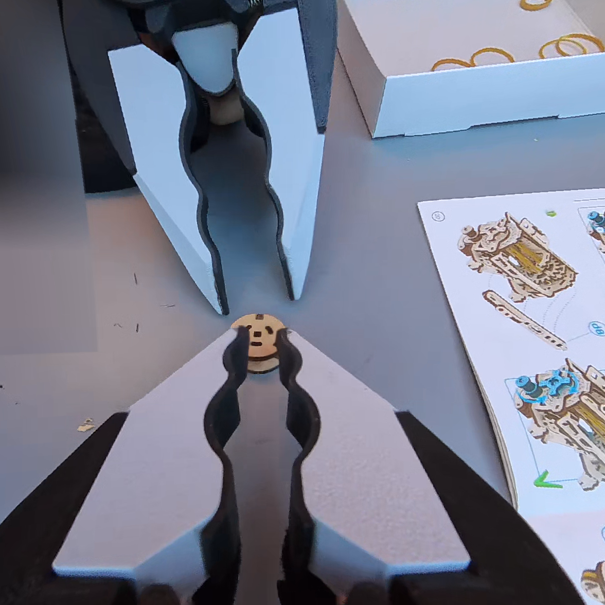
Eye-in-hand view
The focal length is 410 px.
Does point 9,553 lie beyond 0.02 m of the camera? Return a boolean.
True
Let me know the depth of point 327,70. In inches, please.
About 6.6 in.
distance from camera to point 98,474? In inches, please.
About 2.8 in.
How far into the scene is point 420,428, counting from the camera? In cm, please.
About 9.0 cm.
